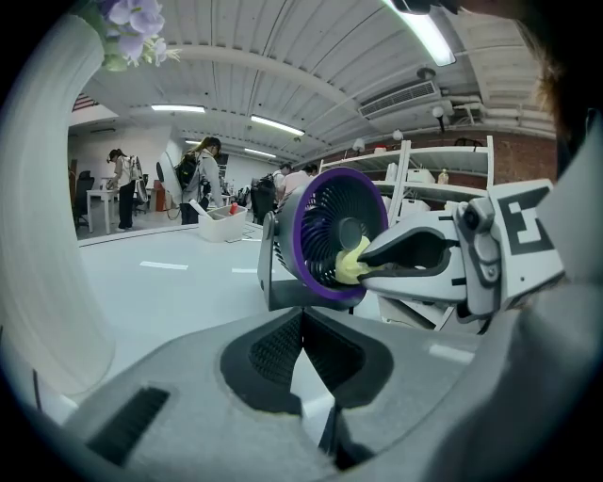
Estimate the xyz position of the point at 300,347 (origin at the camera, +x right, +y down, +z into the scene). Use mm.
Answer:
(-1, 86, 94)

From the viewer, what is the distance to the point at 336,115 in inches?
91.39

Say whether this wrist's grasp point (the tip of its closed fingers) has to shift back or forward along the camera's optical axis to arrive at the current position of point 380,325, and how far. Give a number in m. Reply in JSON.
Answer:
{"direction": "back", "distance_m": 0.046}

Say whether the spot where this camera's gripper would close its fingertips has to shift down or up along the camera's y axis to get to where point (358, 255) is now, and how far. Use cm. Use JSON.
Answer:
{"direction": "up", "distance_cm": 3.2}

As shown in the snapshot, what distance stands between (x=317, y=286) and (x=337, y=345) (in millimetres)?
77

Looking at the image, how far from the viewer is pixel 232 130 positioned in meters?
3.456

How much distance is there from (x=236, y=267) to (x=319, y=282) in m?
0.176

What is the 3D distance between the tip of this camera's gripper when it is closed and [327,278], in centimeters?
5.8

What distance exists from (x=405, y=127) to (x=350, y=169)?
290.9 cm

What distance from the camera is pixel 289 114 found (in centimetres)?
261.4

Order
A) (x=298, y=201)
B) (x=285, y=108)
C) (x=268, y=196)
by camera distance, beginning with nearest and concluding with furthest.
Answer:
(x=298, y=201), (x=268, y=196), (x=285, y=108)

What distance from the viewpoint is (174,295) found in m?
0.146

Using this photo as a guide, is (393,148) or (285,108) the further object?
(285,108)

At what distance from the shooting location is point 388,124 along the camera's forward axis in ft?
6.019

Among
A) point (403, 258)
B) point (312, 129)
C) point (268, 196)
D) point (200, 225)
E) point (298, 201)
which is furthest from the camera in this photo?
point (312, 129)

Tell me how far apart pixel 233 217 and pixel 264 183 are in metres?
1.330

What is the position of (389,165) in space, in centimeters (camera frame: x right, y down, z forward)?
(118.6, -96.0, 161.4)

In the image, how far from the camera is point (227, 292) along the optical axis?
0.616 feet

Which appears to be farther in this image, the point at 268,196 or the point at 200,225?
the point at 268,196

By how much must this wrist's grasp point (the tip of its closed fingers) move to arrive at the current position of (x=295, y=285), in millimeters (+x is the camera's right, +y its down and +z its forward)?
(-17, 28, 116)

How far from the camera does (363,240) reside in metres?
0.164

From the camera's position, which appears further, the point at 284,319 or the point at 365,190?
the point at 365,190

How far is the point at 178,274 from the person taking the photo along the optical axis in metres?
0.188

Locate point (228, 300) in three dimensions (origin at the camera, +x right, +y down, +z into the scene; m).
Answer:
(-0.099, 0.088, 0.172)

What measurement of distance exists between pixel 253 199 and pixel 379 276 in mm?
1712

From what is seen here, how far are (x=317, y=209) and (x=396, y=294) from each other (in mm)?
119

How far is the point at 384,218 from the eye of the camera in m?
0.183
